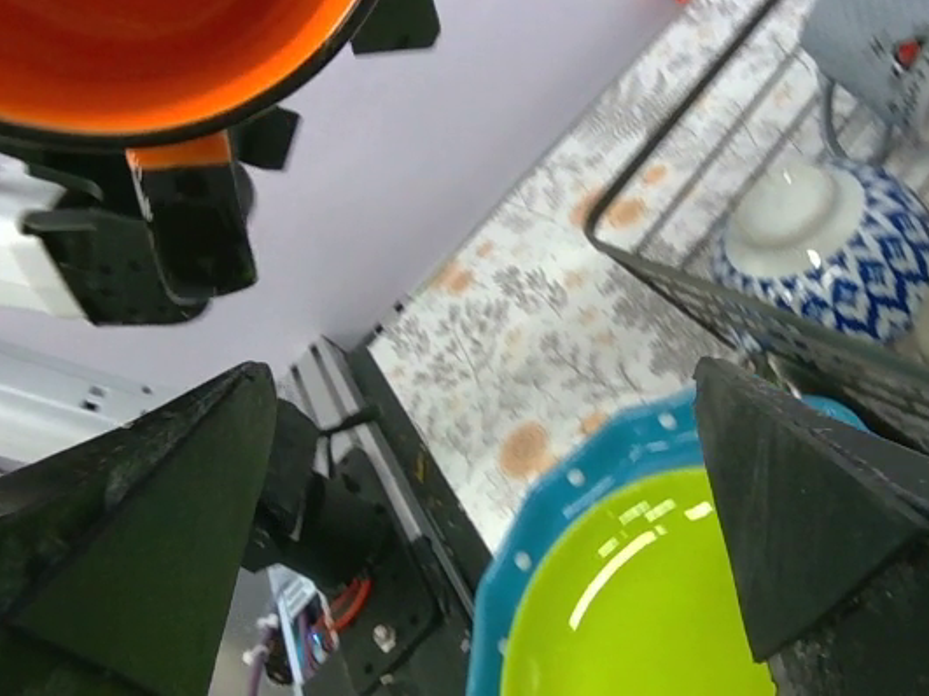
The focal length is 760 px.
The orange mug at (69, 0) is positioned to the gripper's left.
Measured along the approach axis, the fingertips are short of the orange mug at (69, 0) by 2.1 cm.
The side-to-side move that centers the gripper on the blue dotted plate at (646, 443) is 7.2 cm to the right.
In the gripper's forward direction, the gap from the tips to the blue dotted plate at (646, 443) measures 8.1 cm.
